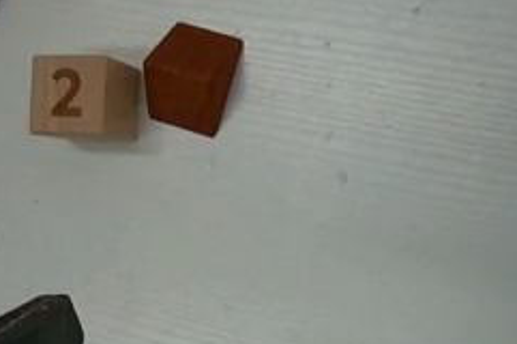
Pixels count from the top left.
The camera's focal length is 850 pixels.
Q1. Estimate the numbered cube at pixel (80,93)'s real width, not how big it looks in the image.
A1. 0.039 m

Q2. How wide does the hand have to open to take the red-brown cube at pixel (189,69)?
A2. 0.032 m

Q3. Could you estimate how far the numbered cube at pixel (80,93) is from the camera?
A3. 0.311 m

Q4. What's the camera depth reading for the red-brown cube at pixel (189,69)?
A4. 0.313 m

